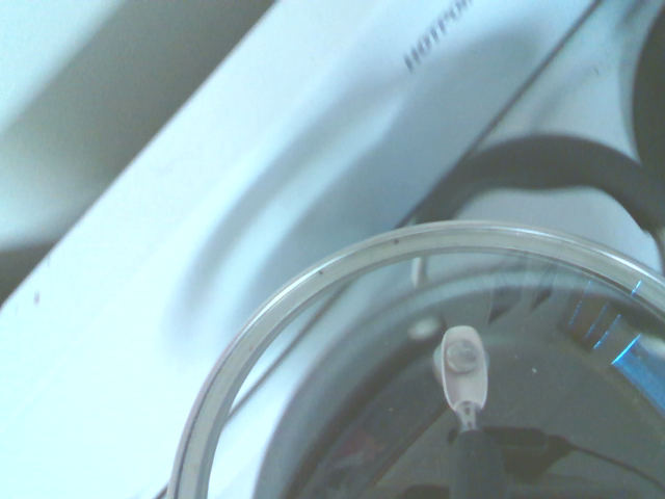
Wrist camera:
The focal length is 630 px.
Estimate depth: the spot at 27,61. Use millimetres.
350
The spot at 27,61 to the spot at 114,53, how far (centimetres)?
4.9
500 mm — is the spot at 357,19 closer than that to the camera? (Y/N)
Y.
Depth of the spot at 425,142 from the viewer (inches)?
11.3
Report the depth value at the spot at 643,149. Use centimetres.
30.2
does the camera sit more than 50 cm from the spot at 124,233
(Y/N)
N.
